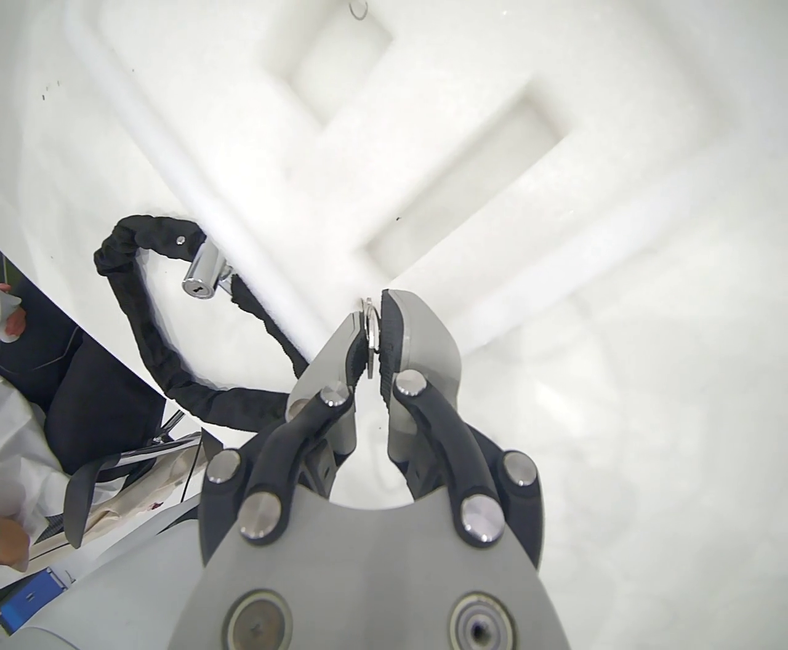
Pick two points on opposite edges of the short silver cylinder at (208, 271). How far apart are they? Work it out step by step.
Physical size ≈ 1.8 cm
Opposite edges: (191, 263), (219, 277)
Size in the image = √((219 − 191)² + (277 − 263)²) = 31 px
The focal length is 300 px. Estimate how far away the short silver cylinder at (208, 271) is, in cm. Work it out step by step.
Distance = focal length × physical size / size in the image = 300 × 1.8 / 31 = 17.4 cm
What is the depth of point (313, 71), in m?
0.122
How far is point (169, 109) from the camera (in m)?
0.149
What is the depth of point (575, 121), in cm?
9.8
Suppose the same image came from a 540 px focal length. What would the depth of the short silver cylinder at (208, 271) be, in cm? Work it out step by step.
Distance = focal length × physical size / size in the image = 540 × 1.8 / 31 = 31.4 cm
